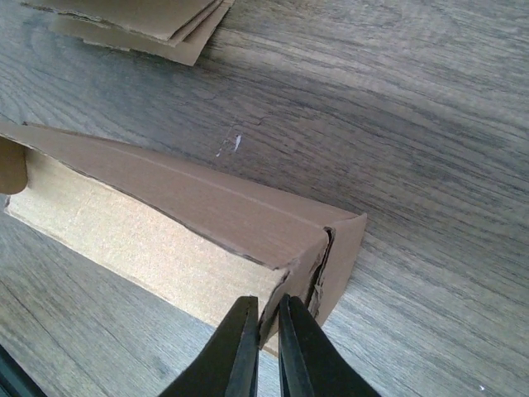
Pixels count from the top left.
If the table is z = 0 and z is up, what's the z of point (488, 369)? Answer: 0.000 m.
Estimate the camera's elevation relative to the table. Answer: 0.206 m.
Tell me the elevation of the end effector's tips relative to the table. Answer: 0.113 m.
